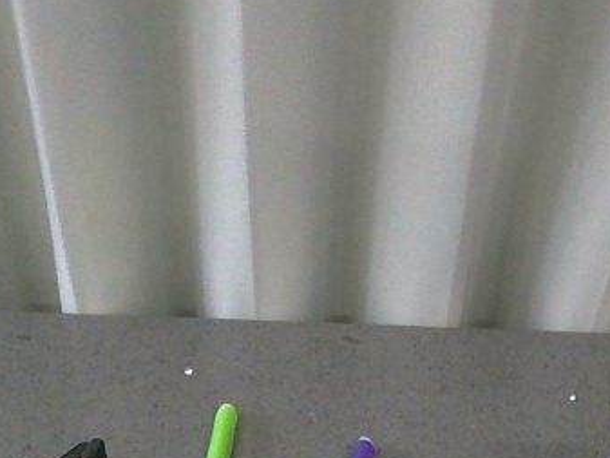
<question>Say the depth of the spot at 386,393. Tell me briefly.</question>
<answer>The distance from the camera to the spot at 386,393 is 56.0 centimeters.</answer>
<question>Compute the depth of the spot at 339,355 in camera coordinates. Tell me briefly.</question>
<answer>The z-distance from the camera to the spot at 339,355 is 60.6 centimeters.</answer>
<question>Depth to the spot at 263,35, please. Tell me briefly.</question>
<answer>The spot at 263,35 appears at a camera distance of 53.8 centimeters.</answer>
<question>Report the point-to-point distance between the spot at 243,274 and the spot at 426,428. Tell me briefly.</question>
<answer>distance from the spot at 243,274 to the spot at 426,428 is roughly 21.0 centimeters</answer>
